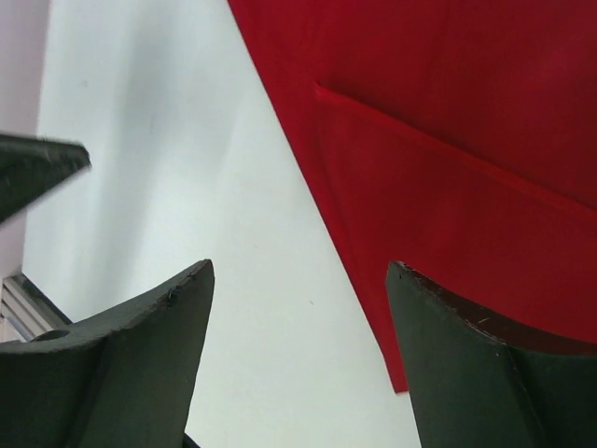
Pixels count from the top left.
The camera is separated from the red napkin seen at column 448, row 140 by 9.3 inches.
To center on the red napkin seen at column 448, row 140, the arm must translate right.
